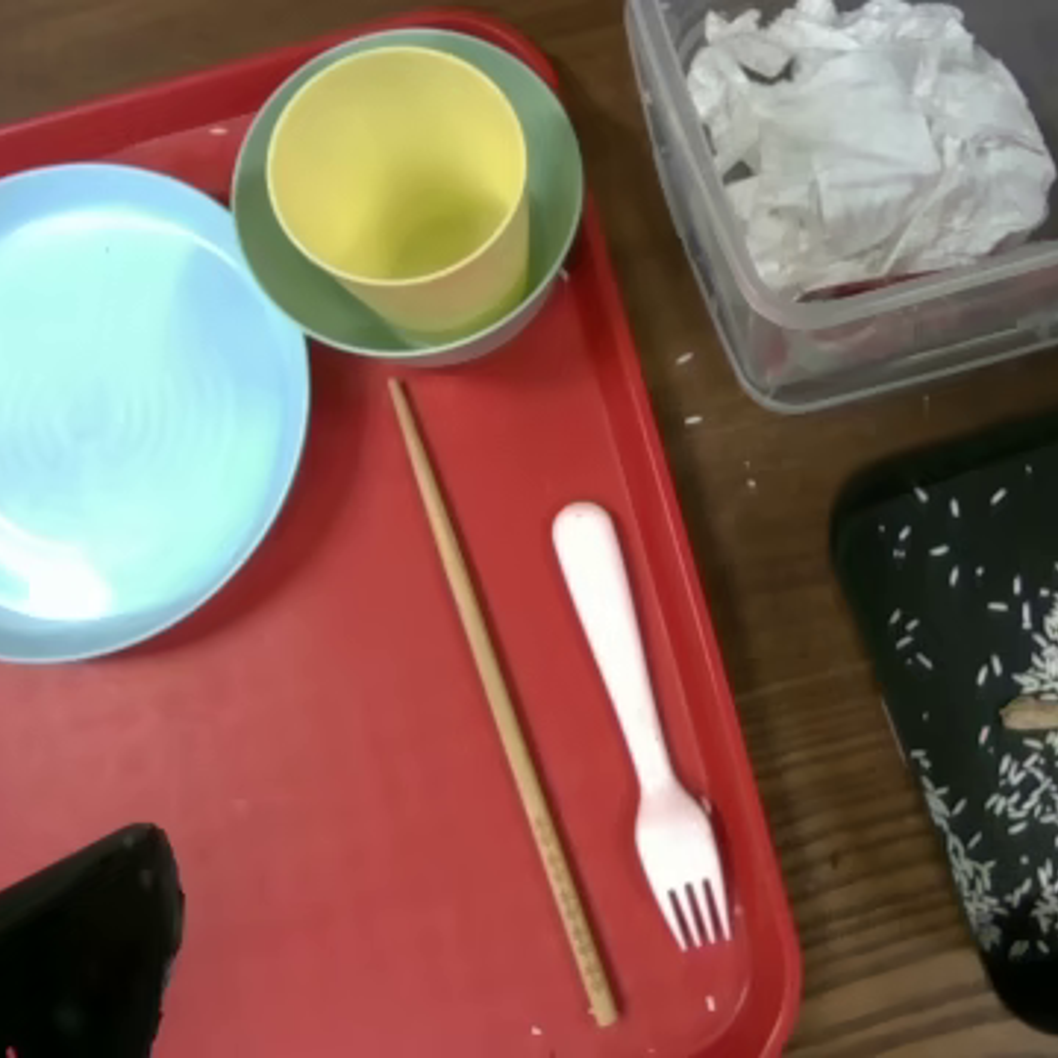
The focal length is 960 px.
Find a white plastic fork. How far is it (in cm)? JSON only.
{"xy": [636, 706], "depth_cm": 32.9}
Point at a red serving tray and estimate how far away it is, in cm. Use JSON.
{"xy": [292, 856], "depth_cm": 33.3}
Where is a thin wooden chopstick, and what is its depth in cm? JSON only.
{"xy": [498, 706], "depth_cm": 33.4}
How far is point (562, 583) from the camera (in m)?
0.343
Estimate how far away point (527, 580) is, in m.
0.344
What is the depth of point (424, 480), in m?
0.347
